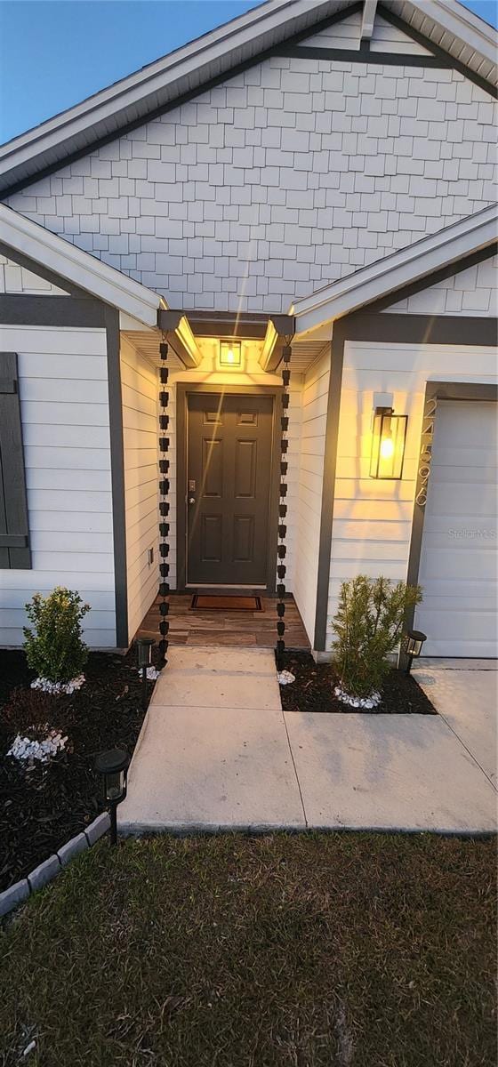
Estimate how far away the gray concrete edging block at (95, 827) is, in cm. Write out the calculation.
Edge pixels: (106, 811), (89, 847)
Physical size: about 17.9 cm
Apparent size = sqrt((106 - 89)^2 + (847 - 811)^2) = 40 px
Focal length: about 470 px
Depth = focal length * physical size / apparent size = 470 * 17.9 / 40 = 210.3 cm
